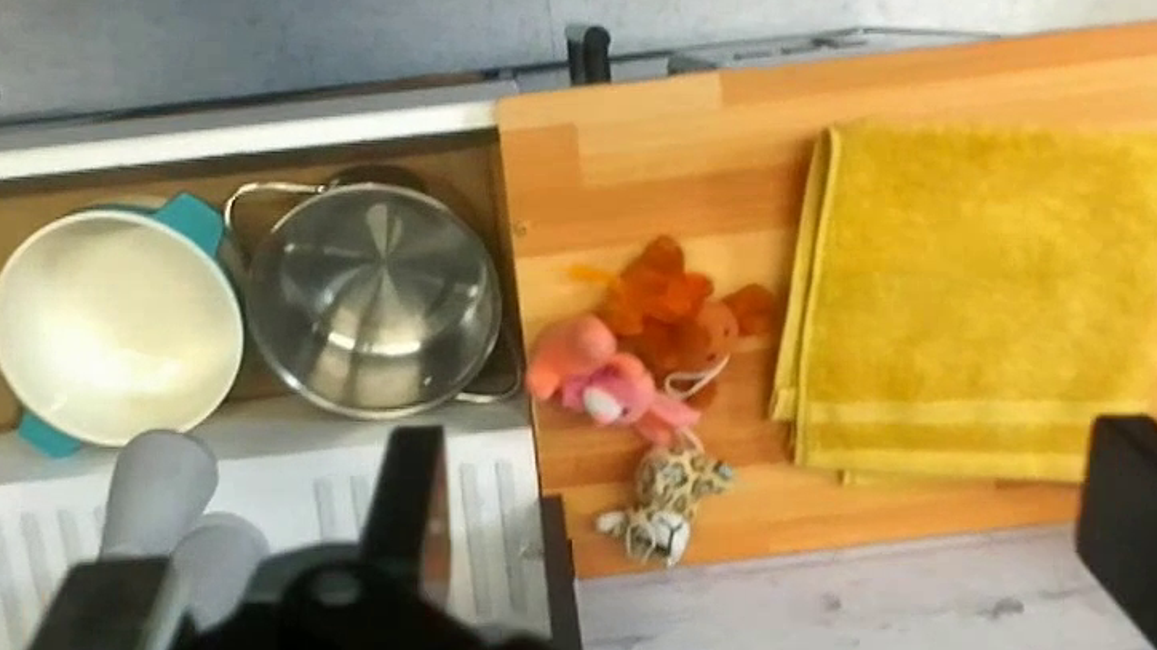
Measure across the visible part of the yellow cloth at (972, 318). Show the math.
Physical size ≈ 16.7 cm
Edge pixels: (967, 476), (978, 130)
Size in pixels = √((978 - 967)² + (476 - 130)²) = 346 px
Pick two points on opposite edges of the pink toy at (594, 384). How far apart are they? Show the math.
Physical size ≈ 7.7 cm
Edge pixels: (542, 335), (658, 445)
Size in pixels = √((658 - 542)² + (445 - 335)²) = 160 px
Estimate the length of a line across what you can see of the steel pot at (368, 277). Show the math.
Physical size ≈ 12.8 cm
Edge pixels: (355, 180), (383, 417)
Size in pixels = √((383 - 355)² + (417 - 180)²) = 239 px
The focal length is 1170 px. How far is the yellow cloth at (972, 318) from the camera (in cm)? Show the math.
Distance from the camera = focal length × physical size / size in pixels = 1170 × 16.7 / 346 = 56.5 cm
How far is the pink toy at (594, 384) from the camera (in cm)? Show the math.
Distance from the camera = focal length × physical size / size in pixels = 1170 × 7.7 / 160 = 56.3 cm
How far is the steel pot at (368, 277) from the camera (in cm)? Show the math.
Distance from the camera = focal length × physical size / size in pixels = 1170 × 12.8 / 239 = 62.7 cm
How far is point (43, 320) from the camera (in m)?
0.62
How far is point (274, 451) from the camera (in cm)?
59.7
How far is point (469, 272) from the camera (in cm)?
62.3
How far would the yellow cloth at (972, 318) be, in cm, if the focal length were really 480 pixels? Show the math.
Distance from the camera = focal length × physical size / size in pixels = 480 × 16.7 / 346 = 23.2 cm
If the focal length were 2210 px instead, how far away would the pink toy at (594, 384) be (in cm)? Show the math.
Distance from the camera = focal length × physical size / size in pixels = 2210 × 7.7 / 160 = 106.4 cm
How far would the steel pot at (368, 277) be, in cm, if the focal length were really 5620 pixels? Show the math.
Distance from the camera = focal length × physical size / size in pixels = 5620 × 12.8 / 239 = 301.0 cm
